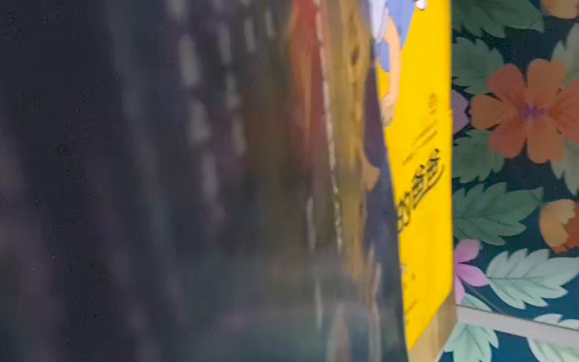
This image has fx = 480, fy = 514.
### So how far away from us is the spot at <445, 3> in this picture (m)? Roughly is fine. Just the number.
0.22

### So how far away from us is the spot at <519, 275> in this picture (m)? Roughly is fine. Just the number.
0.39

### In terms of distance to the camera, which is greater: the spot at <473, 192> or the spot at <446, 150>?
spot at <473, 192>

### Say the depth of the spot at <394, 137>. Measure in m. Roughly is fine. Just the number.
0.21

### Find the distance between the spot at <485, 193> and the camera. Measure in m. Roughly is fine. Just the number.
0.39

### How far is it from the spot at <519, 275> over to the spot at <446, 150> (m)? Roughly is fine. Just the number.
0.19

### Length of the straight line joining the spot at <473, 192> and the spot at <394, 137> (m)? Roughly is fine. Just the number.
0.22

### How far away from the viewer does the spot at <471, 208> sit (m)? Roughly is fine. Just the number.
0.40

